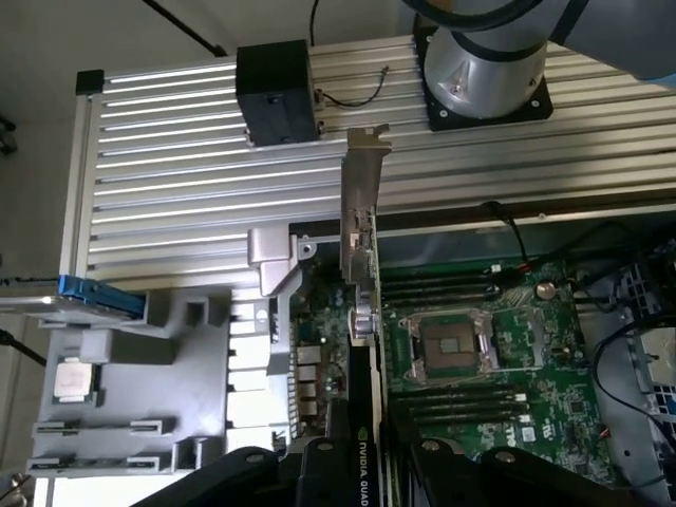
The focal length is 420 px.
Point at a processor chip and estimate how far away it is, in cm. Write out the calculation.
Pixel: (449, 345)
Edge pixels: (423, 347), (474, 343)
Apparent span = √((474 - 423)² + (347 - 343)²) = 51 px
Actual span ≈ 5.5 cm
Depth = focal length · actual span / apparent span = 420 · 5.5 / 51 = 45.3 cm
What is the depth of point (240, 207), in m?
0.530
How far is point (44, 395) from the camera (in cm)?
47.8
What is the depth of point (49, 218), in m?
1.516
